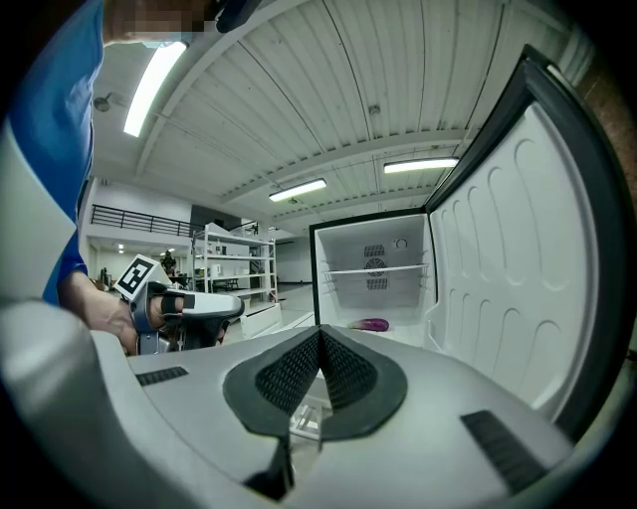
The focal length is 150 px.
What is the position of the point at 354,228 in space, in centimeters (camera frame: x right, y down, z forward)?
(11.8, -8.4, 50.9)

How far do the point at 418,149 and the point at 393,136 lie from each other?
55.4 cm

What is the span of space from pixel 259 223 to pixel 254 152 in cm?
258.6

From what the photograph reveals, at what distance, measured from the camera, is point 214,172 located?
7.270 feet

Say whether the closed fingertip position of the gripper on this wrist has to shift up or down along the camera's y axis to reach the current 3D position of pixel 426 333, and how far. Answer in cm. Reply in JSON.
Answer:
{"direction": "down", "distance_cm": 15.3}

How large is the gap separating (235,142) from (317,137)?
1.171 m

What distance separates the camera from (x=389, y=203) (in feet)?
13.064

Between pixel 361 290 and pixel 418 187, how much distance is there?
389.4 centimetres

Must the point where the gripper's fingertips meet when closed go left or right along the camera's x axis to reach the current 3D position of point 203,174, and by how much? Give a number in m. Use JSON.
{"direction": "left", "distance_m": 2.170}

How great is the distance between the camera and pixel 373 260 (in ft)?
2.089

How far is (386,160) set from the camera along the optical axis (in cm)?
229.9

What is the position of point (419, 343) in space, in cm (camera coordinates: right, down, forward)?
(31.7, 29.3, 38.7)

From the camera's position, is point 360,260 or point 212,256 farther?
point 212,256

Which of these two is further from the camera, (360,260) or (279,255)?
(279,255)

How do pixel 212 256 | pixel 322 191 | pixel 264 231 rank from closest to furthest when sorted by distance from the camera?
pixel 212 256 → pixel 322 191 → pixel 264 231

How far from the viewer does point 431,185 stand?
3.074 metres

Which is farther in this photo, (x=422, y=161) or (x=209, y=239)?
(x=209, y=239)

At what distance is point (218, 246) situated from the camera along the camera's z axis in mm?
2600

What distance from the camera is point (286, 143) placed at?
188.6 centimetres

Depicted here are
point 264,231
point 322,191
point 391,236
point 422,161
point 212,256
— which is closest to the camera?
point 391,236

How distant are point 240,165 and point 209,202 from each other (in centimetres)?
136.1

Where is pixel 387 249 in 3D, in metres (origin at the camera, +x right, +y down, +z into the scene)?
(0.290, -0.015, 0.618)

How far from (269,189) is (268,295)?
285.2cm

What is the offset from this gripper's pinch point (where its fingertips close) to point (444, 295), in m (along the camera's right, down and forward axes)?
(0.296, 0.049, 0.179)

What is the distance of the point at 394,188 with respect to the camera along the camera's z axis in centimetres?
333.7

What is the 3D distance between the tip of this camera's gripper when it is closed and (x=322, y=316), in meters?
0.445

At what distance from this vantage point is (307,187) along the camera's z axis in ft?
8.280
